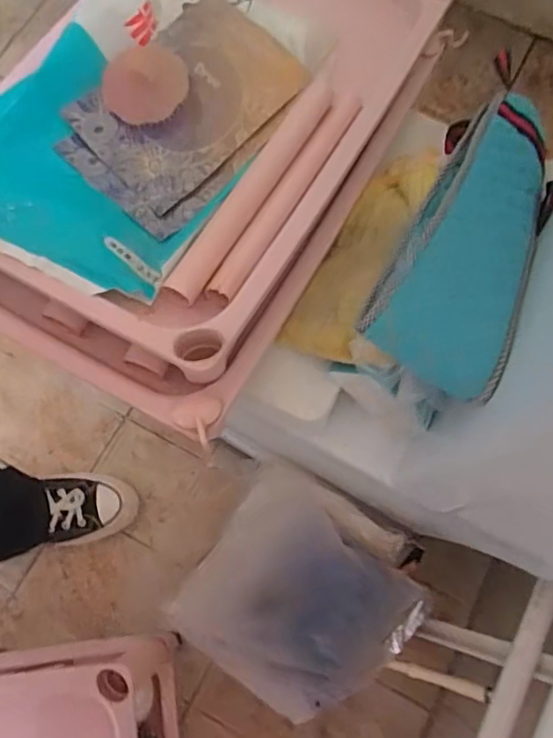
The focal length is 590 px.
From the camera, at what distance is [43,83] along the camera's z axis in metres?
0.473

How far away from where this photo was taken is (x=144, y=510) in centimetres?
88.1

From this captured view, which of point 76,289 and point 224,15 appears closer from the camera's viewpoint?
point 76,289

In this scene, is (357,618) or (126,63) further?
(357,618)

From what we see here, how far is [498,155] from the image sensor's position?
0.442 m

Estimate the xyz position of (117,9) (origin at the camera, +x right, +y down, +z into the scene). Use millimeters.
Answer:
(-137, -311, 509)

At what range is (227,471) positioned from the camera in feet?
2.923

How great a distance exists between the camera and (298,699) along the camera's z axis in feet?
2.253

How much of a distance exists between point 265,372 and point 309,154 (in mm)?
179

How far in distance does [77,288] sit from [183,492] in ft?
1.713

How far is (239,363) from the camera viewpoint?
45.7cm

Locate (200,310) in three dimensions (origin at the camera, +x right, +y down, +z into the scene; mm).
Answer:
(-59, -45, 454)

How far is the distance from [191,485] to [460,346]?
0.608 m

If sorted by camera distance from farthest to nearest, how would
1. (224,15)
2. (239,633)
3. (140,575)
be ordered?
(140,575), (239,633), (224,15)

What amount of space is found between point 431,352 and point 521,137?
0.230 m

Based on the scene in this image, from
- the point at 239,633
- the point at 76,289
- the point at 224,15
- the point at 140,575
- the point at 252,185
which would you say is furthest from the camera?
the point at 140,575

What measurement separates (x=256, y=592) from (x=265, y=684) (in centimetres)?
11.6

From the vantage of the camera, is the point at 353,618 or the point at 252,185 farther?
the point at 353,618

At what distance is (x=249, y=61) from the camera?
49.7 centimetres

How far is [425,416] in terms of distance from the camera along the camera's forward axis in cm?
47.2

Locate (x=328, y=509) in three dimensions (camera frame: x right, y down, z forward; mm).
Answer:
(62, 168, 706)

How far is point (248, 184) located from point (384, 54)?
7.03 inches

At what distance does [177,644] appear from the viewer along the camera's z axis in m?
0.825
